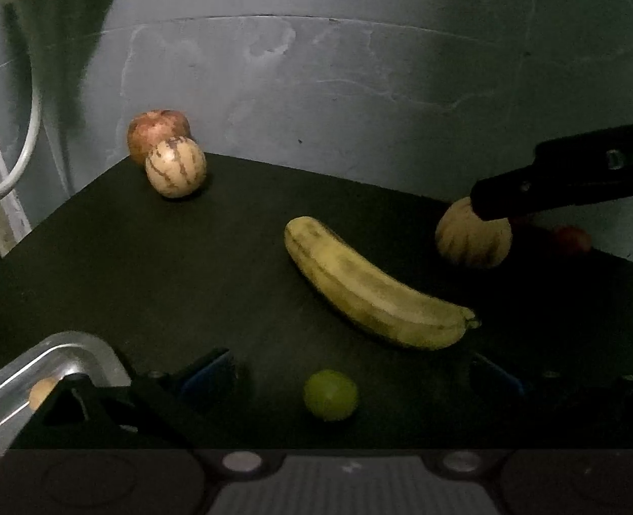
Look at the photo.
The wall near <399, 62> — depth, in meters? 0.259 meters
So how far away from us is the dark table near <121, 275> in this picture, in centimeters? 24.4 centimeters
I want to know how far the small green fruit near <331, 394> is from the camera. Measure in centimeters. 16.1 centimeters
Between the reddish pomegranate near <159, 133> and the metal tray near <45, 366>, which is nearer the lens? the metal tray
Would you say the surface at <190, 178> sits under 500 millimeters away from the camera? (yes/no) yes
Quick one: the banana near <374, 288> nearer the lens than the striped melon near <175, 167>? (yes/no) yes
